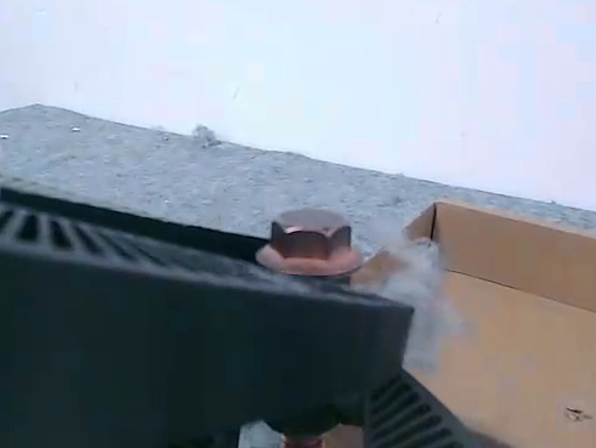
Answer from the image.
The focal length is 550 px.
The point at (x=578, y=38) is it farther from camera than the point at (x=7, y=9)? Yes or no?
no
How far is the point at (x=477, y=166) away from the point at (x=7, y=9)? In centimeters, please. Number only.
60.2
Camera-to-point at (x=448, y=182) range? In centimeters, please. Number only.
51.6
